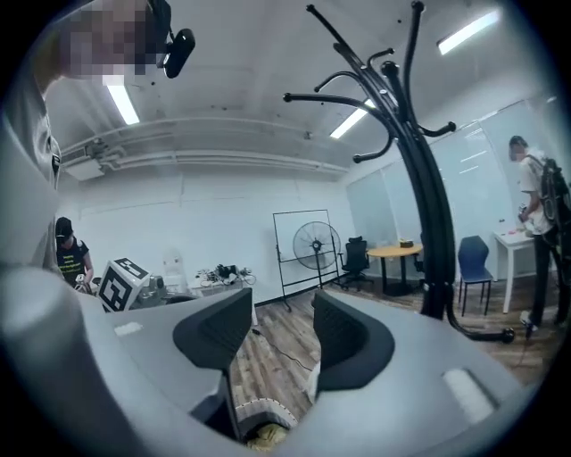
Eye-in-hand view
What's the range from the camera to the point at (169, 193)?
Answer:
About 6.6 feet
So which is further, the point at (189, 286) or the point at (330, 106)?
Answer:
The point at (330, 106)
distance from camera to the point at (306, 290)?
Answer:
About 8.9 feet
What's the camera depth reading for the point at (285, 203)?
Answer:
About 9.5 feet
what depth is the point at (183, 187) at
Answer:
About 7.0 feet
